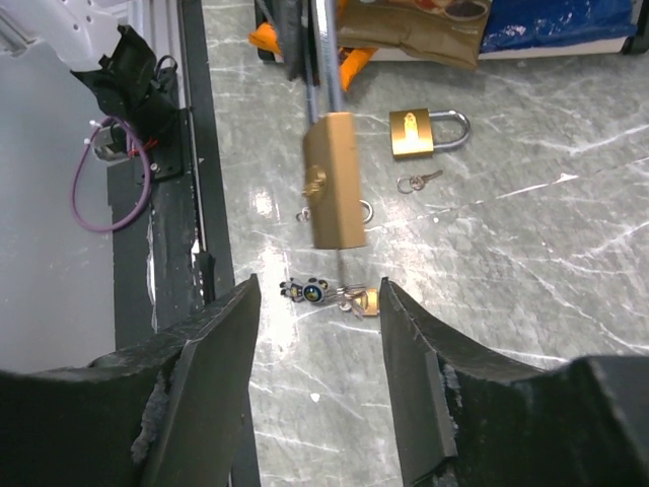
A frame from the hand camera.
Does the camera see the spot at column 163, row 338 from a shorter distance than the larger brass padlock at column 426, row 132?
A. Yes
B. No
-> A
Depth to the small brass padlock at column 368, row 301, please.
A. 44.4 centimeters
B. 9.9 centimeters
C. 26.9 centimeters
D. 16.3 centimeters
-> A
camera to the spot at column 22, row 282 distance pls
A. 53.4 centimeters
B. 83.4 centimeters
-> A
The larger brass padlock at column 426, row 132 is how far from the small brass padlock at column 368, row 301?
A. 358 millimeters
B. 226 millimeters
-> B
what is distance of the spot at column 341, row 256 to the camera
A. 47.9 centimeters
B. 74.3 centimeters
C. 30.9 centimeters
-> A
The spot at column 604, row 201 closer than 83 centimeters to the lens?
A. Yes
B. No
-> A
